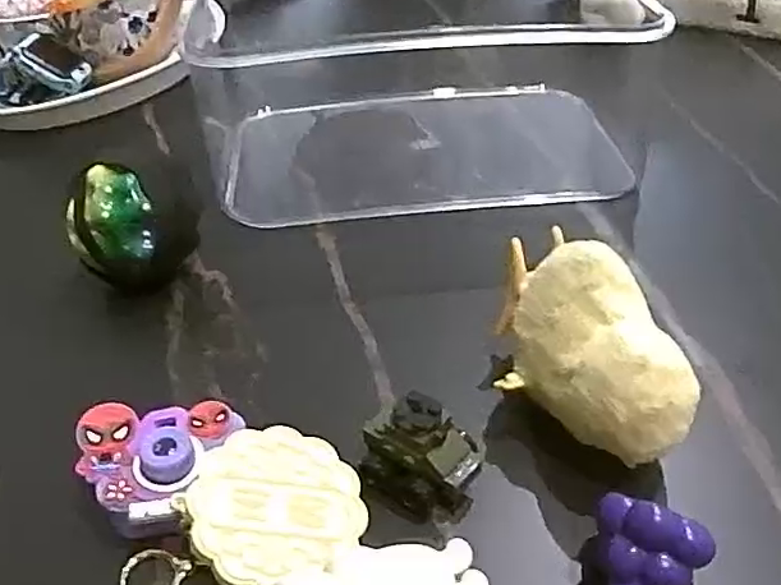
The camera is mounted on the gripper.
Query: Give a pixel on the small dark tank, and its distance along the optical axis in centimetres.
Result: [418, 454], 25cm
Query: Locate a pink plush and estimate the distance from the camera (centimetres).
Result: No pink plush in this image
